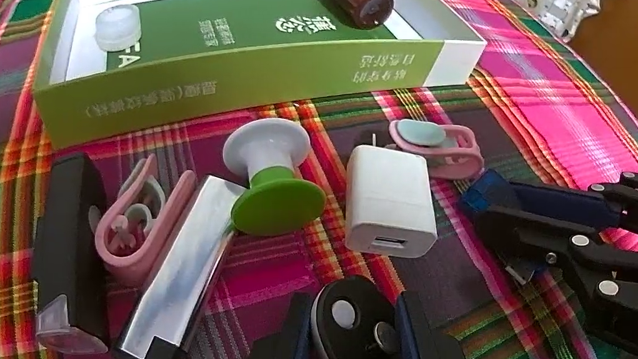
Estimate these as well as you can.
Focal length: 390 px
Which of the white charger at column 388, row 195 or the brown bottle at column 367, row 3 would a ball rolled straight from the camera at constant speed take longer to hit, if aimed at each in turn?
The brown bottle
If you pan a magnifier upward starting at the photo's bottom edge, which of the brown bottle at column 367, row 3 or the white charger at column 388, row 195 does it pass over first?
The white charger
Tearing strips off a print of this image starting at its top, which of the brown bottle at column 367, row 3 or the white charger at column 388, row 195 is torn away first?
The brown bottle
